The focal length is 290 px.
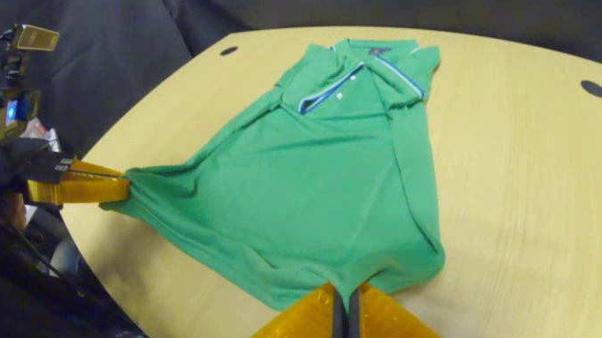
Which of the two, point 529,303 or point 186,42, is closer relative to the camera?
point 529,303

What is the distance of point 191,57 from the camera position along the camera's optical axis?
95.8 cm

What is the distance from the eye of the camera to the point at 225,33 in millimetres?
864

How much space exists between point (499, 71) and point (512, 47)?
147 mm

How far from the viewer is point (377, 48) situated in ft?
1.573

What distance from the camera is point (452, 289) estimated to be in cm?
18.7

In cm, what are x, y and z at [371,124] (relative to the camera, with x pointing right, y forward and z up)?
(8.7, 34.0, 6.3)

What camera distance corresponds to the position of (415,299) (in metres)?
0.192

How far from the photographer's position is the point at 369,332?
0.300ft

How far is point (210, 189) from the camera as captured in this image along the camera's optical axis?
0.343m

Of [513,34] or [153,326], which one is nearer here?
[153,326]

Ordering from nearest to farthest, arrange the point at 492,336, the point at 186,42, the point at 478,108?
the point at 492,336 → the point at 478,108 → the point at 186,42

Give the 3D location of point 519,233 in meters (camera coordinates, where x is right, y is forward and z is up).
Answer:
(0.195, 0.193, -0.069)

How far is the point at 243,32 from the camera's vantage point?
816 mm

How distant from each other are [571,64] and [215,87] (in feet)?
2.418

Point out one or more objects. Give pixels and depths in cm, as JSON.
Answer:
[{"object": "shirt", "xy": [316, 184], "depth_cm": 30.2}, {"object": "round wooden table", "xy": [554, 212], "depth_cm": 18.9}]

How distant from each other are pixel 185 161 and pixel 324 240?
0.828 ft

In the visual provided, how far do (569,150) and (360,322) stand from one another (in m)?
0.334
